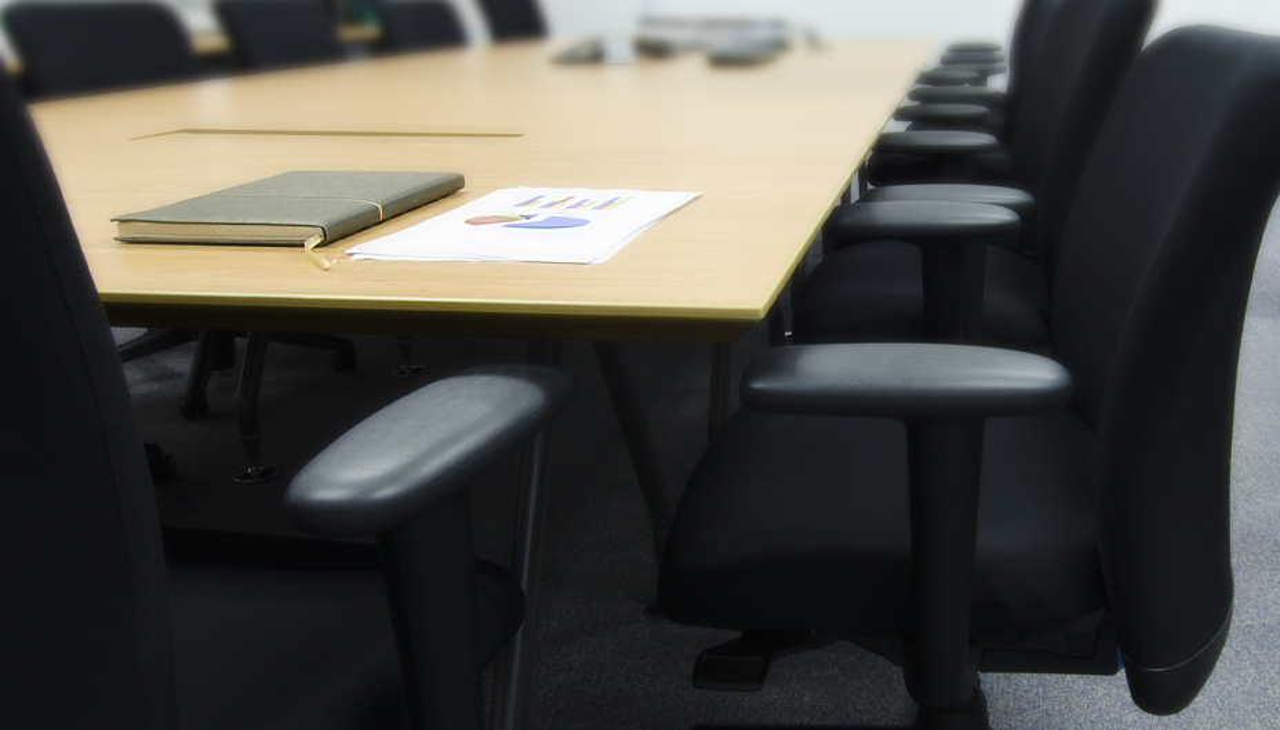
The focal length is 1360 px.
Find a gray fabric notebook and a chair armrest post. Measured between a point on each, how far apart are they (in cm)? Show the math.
Gray fabric notebook: at (288, 207), depth ≈ 124.1 cm
Chair armrest post: at (942, 556), depth ≈ 100.4 cm
Difference in the image plane ≈ 61.4 cm
Depth difference = 124.1 − 100.4 = 23.7 cm
Distance = √(difference in the image plane² + depth difference²) = √(61.4² + 23.7²) = 65.8 cm
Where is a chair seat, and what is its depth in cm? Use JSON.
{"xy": [857, 529], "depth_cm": 111.6}
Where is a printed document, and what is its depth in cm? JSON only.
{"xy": [531, 227], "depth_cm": 123.0}
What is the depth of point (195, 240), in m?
1.214
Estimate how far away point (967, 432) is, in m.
0.973
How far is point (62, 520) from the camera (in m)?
0.765
